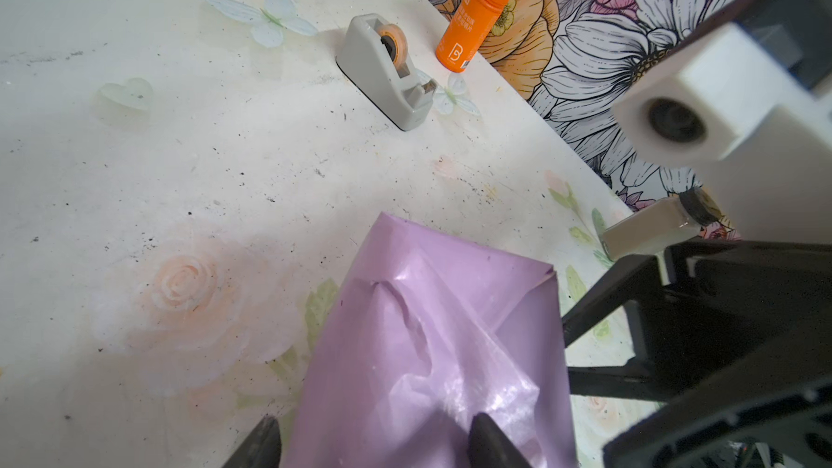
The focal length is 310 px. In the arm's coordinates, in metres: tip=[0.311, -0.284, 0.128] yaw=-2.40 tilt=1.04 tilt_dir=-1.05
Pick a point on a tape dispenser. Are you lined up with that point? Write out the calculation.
Tape dispenser: pixel (388, 70)
Spot straight below the gripper: (373, 438)
Gap right in the picture ≈ 0.047 m
Gap up in the picture ≈ 0.328 m
Picture right, in the arm's axes = (cos(yaw), sin(yaw)) = (cos(-2.40), sin(-2.40)) = (-0.737, -0.675)
Picture up, in the arm's axes = (-sin(yaw), cos(yaw)) = (0.675, -0.737)
Move = gap right · picture right + gap up · picture up = 0.047 · (-0.737, -0.675) + 0.328 · (0.675, -0.737) = (0.187, -0.273) m
Goal = tip + move = (0.311, -0.284) + (0.187, -0.273) = (0.498, -0.557) m
Distance to move = √(0.187² + (-0.273)²) = 0.331 m
Lined up (within 0.02 m)? 0.331 ≥ 0.02, so no
